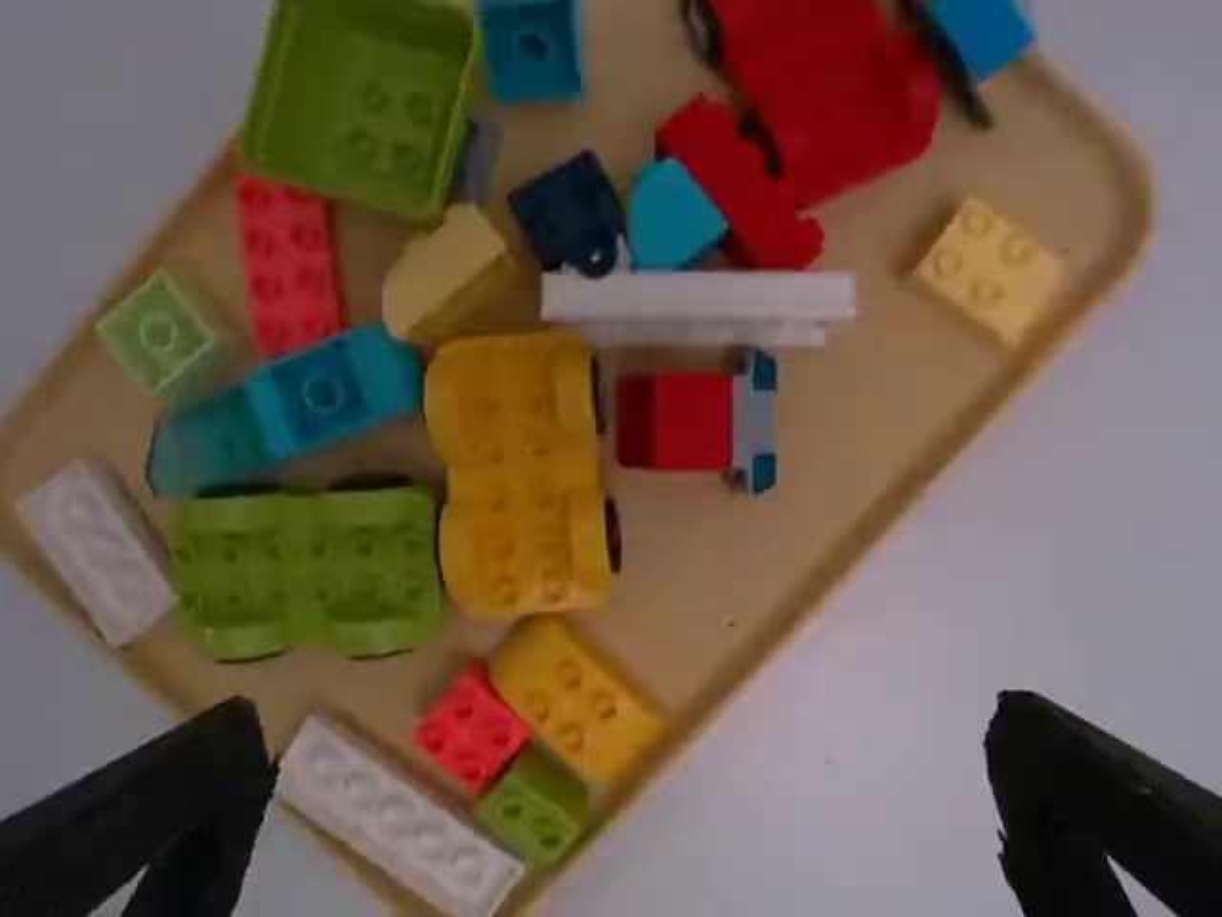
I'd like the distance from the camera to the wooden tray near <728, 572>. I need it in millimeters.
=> Roughly 275 mm.
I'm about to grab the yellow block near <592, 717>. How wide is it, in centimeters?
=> Roughly 3.4 cm.
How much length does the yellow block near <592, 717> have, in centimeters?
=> Roughly 6.2 cm.
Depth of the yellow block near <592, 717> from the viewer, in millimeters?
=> Roughly 261 mm.
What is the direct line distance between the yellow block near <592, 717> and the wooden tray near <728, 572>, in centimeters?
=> Roughly 7.1 cm.
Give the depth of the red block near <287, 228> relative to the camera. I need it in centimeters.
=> Roughly 26.3 cm.
